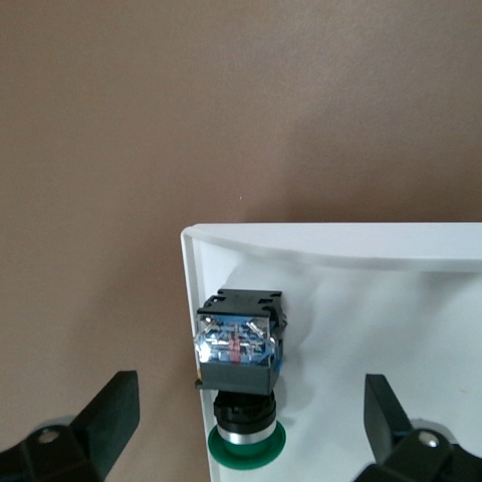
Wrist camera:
Query: Please indicate whether the gripper jaws are to the right or left of the drawer seen at (459, 300) in the image.
Result: Left.
Query: Judging by the photo, is the drawer seen at (459, 300) more to the left or more to the right than the button seen at (243, 350)?
Result: Right.
Query: Is advancing the gripper 2 centimetres enough to take its fingertips past the drawer seen at (459, 300)?
Result: No.
